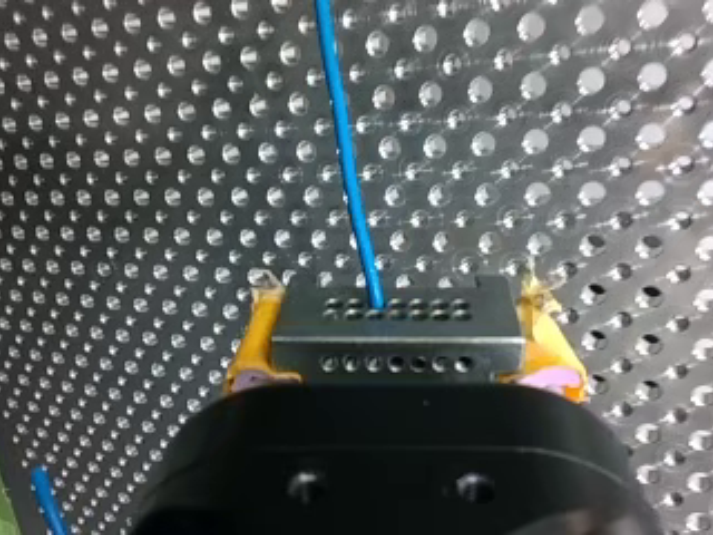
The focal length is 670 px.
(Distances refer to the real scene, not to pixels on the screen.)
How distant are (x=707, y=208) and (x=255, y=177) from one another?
0.626 feet

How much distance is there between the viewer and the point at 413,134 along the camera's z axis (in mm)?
268

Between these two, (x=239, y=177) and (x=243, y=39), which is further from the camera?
(x=239, y=177)

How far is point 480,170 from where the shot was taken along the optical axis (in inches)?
10.27

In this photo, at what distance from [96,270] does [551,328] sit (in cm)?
31.3

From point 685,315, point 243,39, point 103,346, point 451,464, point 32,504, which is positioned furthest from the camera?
point 32,504

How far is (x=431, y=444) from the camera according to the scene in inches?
3.04

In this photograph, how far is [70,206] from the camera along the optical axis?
1.217ft

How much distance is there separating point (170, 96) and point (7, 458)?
0.323 meters

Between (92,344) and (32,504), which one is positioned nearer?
(92,344)

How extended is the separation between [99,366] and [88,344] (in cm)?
1.5

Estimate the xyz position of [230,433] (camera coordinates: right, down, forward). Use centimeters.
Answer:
(-1.5, 2.0, 8.1)

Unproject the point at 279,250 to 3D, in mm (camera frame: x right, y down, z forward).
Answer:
(-36, -8, 319)

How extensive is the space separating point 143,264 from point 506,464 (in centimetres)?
31.7

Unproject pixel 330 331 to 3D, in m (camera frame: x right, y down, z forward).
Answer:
(-0.005, 0.011, 0.119)

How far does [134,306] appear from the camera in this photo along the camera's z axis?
37.7cm

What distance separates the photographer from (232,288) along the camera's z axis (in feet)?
1.116

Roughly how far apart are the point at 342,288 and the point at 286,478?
5.9 centimetres

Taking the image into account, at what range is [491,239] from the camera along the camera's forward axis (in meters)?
0.269

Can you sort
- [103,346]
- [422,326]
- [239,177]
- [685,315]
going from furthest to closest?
[103,346], [239,177], [685,315], [422,326]

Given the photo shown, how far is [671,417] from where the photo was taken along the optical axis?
26.1cm

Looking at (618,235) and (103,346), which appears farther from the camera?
(103,346)

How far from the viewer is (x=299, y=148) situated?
0.294 m
